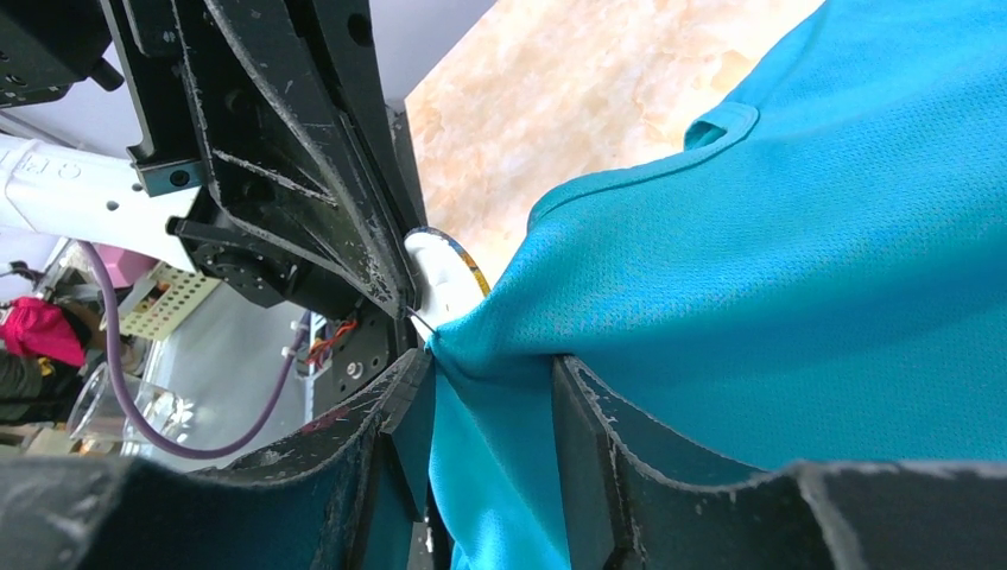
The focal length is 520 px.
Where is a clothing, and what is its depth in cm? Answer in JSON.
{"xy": [36, 331], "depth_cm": 215.8}
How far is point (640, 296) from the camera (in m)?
0.133
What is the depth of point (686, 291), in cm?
13.4
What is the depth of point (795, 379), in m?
0.151
